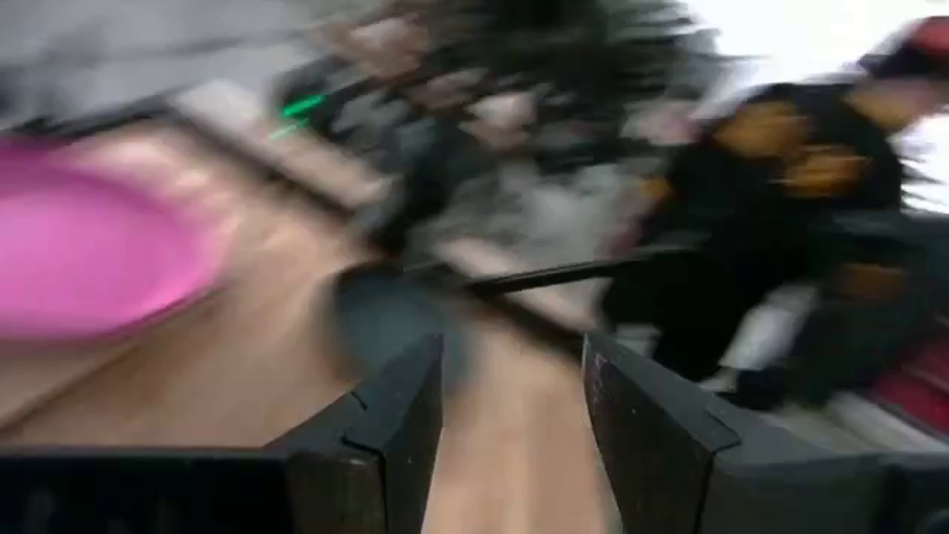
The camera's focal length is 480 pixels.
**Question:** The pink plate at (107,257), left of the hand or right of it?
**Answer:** left

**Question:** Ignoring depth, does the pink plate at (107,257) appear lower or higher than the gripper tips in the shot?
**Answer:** higher

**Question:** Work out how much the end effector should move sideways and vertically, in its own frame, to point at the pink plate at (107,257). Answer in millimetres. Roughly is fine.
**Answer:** left by 307; down by 64

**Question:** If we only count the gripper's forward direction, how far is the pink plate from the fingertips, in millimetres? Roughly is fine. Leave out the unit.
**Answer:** 263

